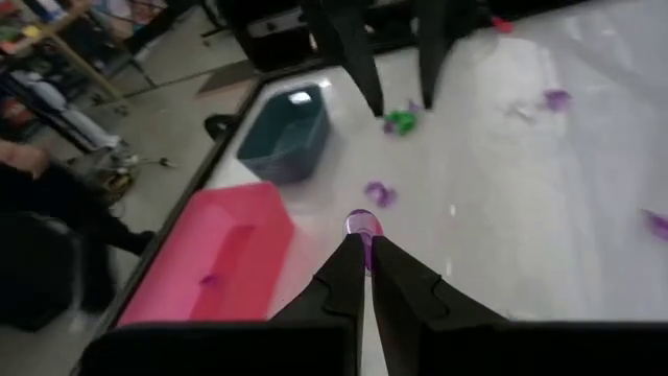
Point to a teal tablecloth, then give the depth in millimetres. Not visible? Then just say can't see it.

can't see it

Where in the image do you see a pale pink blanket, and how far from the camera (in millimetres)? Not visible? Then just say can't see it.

can't see it

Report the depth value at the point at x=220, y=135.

roughly 621 millimeters

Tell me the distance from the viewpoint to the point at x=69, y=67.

roughly 3696 millimeters

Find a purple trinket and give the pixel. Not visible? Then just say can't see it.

x=363, y=221

